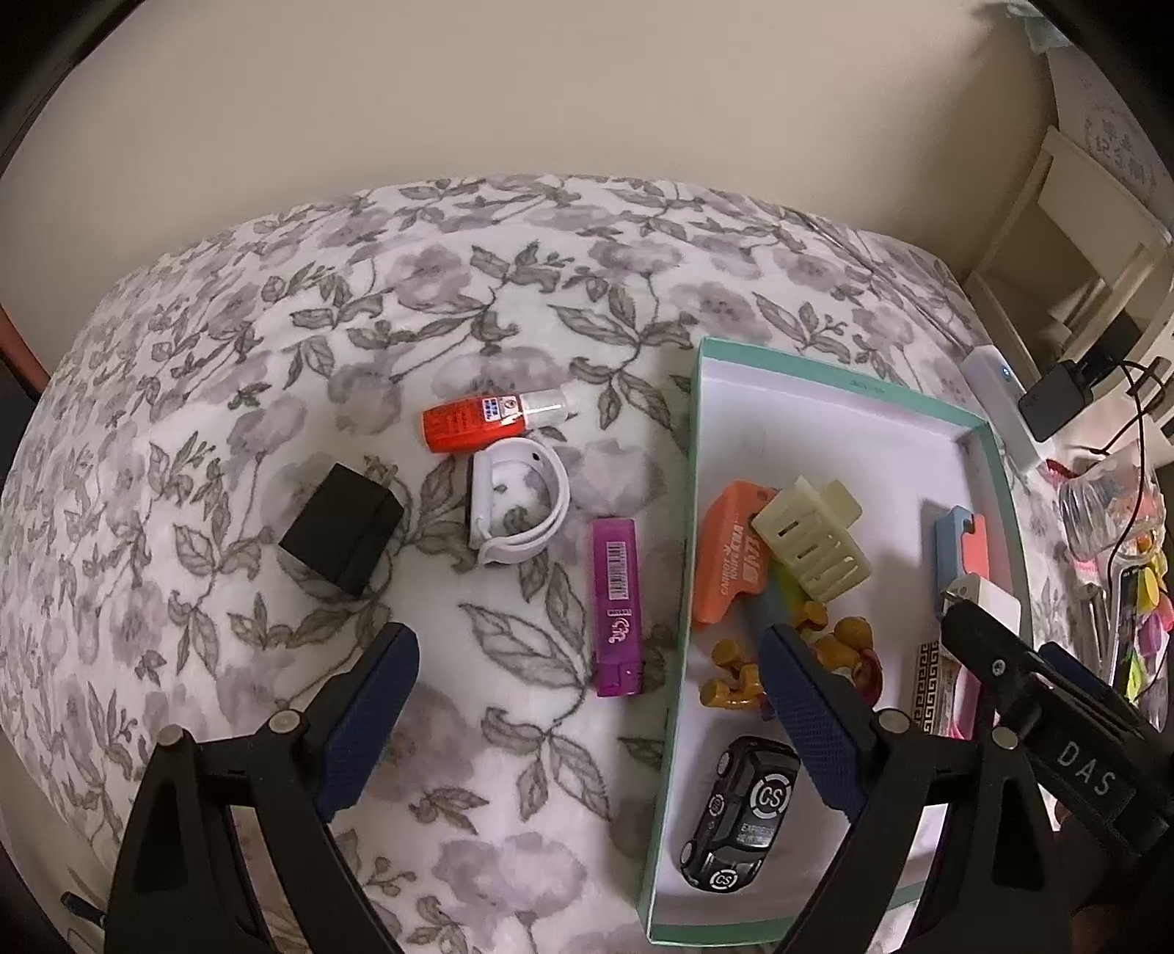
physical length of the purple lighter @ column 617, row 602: 0.08 m
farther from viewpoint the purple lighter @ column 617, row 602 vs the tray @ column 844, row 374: The tray
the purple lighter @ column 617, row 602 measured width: 0.02 m
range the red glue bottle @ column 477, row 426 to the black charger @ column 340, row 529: 0.08 m
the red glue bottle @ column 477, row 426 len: 0.07 m
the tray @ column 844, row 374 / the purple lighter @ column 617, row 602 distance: 0.19 m
